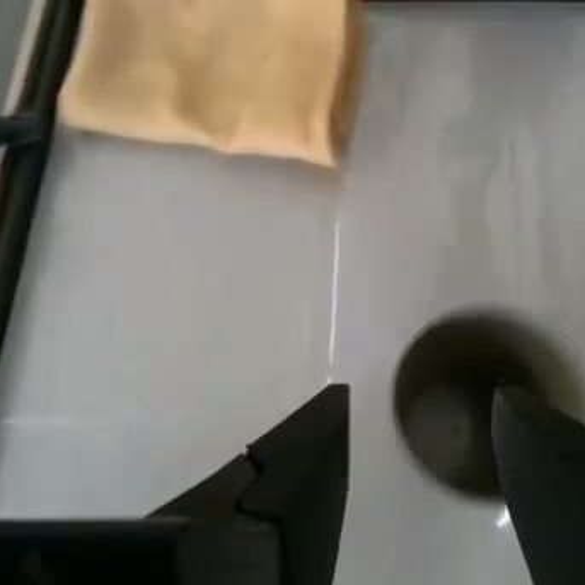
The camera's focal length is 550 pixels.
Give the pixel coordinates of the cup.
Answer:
(480, 418)
